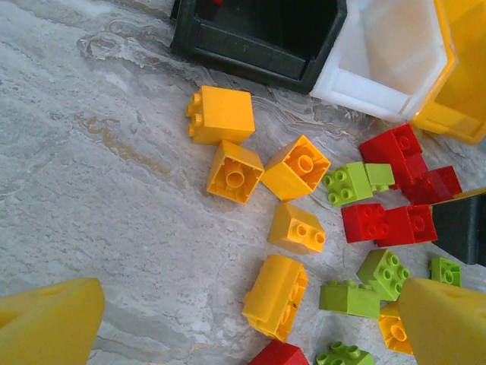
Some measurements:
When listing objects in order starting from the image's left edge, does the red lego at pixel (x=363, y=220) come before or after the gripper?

after

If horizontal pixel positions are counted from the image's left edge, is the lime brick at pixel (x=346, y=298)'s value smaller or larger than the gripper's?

larger

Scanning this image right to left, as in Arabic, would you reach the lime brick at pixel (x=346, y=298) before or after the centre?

before

